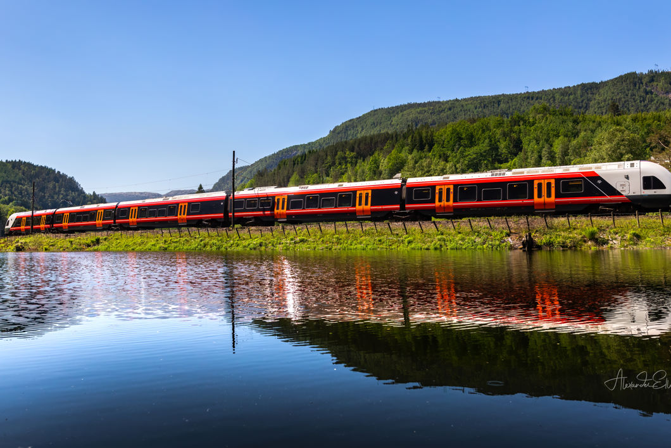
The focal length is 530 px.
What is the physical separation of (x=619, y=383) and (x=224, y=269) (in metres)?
21.7

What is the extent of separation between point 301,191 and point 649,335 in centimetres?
4040

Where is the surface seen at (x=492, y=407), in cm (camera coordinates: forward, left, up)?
(637, -190, -222)

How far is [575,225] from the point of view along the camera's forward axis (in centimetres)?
3919

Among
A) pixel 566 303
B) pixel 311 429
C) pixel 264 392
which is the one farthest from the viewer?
pixel 566 303

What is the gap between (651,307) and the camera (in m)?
12.7

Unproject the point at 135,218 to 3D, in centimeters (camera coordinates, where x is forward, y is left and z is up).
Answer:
(6184, 2347, 67)

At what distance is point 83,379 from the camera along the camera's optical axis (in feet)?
25.6

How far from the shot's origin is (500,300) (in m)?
14.5

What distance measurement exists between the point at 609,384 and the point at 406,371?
110 inches

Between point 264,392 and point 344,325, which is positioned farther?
point 344,325

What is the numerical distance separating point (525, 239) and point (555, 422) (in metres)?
32.6

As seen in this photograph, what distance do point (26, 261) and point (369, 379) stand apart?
123 feet

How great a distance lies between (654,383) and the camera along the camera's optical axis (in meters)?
7.12

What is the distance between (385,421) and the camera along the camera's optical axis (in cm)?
597

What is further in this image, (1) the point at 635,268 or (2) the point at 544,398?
(1) the point at 635,268

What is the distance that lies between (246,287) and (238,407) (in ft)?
41.7

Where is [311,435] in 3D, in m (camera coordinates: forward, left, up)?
(5.62, 0.26, -2.25)

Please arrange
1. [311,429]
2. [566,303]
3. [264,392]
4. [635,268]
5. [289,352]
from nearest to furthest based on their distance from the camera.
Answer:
[311,429], [264,392], [289,352], [566,303], [635,268]

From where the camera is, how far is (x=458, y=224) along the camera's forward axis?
43.5m

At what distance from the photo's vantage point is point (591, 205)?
37.2 metres

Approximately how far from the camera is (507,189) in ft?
129

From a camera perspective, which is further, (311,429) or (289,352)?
(289,352)
